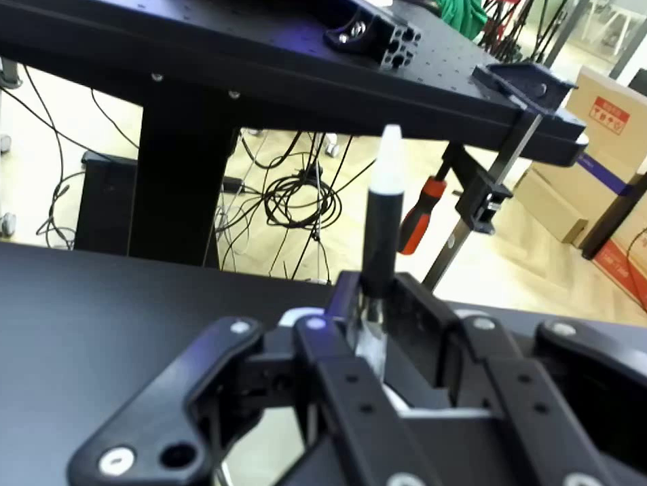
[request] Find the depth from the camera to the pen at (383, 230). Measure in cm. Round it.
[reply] About 15cm.
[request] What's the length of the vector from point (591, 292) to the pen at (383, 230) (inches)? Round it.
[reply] That's roughly 95in.
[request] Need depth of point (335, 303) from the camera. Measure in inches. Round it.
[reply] Depth: 6in.
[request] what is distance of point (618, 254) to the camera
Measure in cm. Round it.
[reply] Close to 241cm.
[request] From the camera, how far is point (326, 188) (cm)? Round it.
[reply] It's about 157cm away.
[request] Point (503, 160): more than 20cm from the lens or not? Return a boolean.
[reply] True
